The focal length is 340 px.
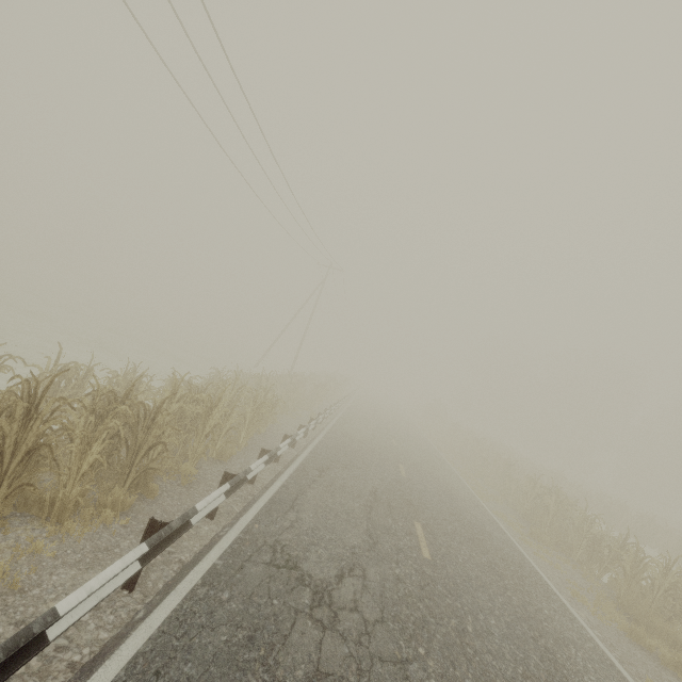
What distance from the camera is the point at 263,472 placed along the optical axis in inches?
354

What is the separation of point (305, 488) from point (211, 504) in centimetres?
374

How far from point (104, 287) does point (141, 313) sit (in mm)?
21268

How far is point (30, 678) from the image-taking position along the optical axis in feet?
9.51

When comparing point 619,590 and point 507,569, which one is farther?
point 619,590

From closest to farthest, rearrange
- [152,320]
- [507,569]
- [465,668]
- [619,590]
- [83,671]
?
[83,671] < [465,668] < [507,569] < [619,590] < [152,320]

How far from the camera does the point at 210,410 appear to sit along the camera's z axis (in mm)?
7426

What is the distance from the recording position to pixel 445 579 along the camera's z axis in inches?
261

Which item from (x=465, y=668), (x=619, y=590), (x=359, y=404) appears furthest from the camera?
(x=359, y=404)

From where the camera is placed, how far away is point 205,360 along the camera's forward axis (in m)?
29.7

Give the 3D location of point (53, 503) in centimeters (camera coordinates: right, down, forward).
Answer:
(-399, 226, 474)

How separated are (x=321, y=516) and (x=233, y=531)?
7.12ft

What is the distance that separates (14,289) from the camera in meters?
26.6

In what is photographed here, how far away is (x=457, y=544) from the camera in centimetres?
859

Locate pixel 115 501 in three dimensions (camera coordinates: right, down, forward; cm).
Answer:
(-351, 250, 532)

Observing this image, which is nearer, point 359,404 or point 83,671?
point 83,671

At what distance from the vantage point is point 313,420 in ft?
46.1

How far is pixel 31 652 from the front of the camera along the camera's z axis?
2.45 metres

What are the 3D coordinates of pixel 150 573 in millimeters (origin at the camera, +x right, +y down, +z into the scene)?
(-2471, 3025, 4430)

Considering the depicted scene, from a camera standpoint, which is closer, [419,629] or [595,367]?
[419,629]

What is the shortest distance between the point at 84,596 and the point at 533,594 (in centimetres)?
875
